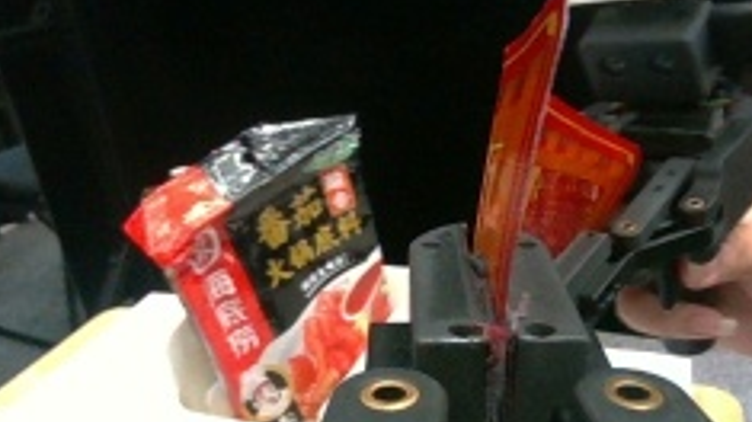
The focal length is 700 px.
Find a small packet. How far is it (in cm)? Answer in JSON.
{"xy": [254, 228], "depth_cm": 40.7}
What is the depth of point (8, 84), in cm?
139.7
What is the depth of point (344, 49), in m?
1.202
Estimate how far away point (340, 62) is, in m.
1.215
